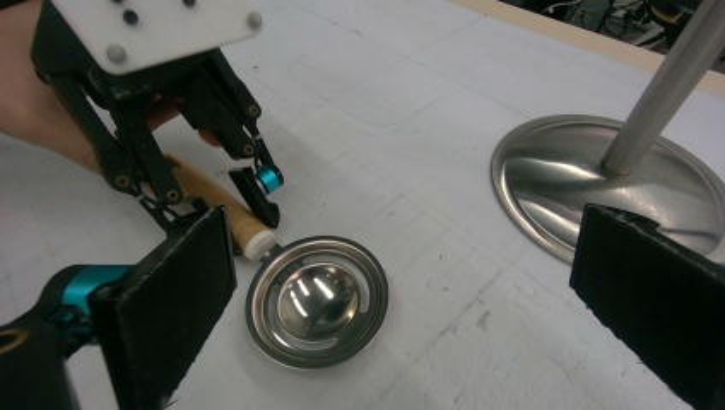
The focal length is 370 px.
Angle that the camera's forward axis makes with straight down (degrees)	40
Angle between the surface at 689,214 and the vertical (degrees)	79
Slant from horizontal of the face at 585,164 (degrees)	10
